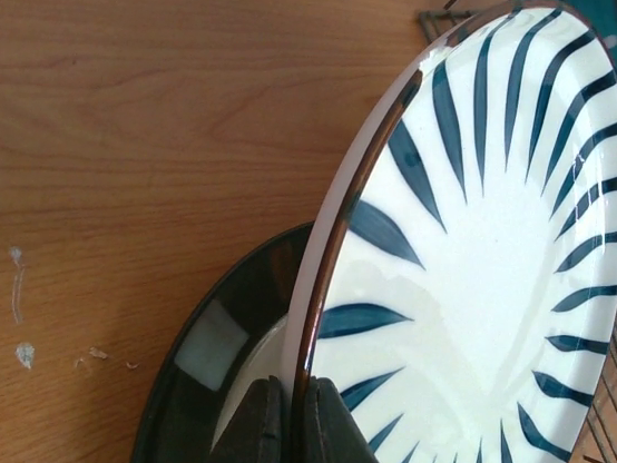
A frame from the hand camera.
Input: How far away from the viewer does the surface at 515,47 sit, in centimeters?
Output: around 13 centimeters
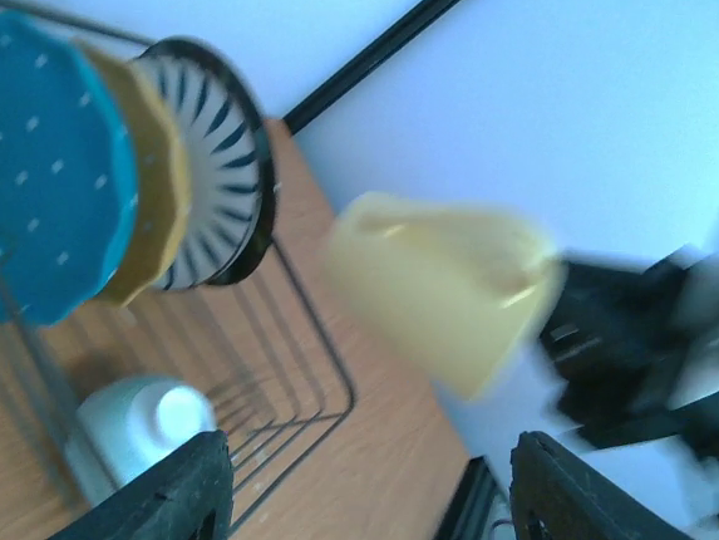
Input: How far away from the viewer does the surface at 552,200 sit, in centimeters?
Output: around 79 centimeters
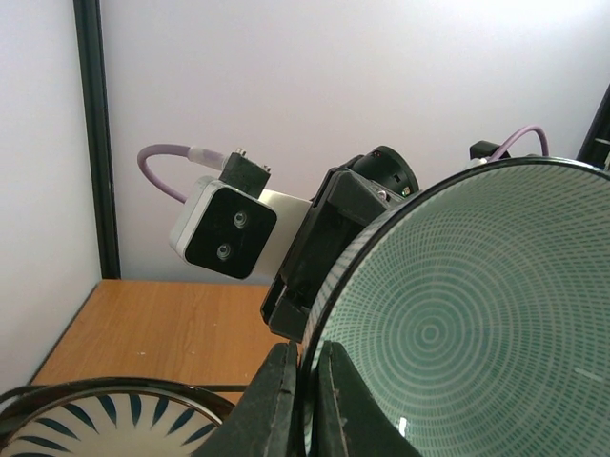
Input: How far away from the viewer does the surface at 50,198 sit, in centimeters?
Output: around 55 centimeters
